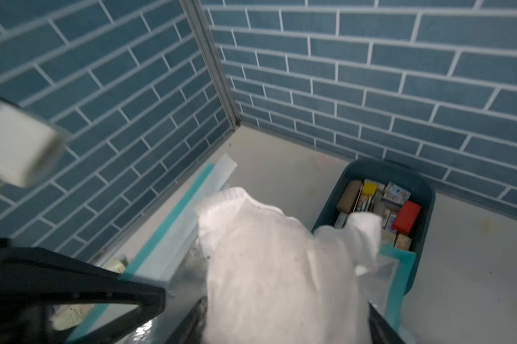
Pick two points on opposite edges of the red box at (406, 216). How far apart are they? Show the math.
True span ~ 6.4 cm
Edges: (399, 232), (413, 202)
Span in the image = sqrt((413 - 399)**2 + (232 - 202)**2) = 33 px
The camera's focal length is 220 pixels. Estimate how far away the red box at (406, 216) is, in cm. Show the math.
Depth = focal length * true span / span in the image = 220 * 6.4 / 33 = 42.7 cm
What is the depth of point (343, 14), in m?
0.374
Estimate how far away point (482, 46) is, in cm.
29.7
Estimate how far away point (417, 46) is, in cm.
34.1
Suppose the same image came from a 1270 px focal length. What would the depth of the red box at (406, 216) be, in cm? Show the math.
Depth = focal length * true span / span in the image = 1270 * 6.4 / 33 = 246.3 cm
